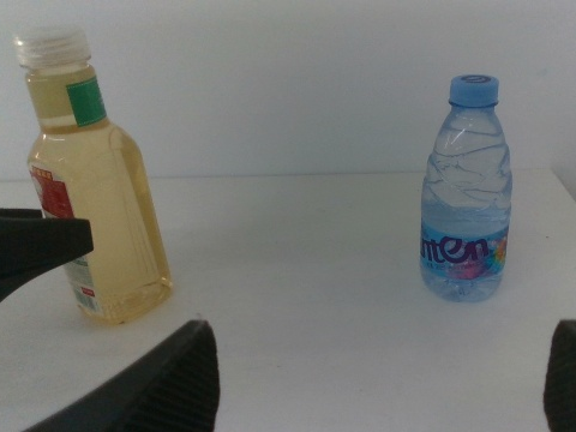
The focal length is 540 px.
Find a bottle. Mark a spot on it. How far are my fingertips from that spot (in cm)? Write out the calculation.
Where the fingertips would meet: pixel (384, 359), depth ≈ 11.9 cm
Bottle: pixel (467, 180), depth ≈ 36.5 cm
Ahead = object depth - fingertip depth = 36.5 - 11.9 = 24.6 cm
Right of the fingertips ≈ 7.0 cm
Down from the fingertips ≈ -5.5 cm
Straight-line distance = √(ahead² + right² + down²) = √(24.6² + 7.0² + (-5.5)²) = 26.2 cm
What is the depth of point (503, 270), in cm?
41.1
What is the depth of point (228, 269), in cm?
46.2
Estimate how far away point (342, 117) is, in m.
0.610
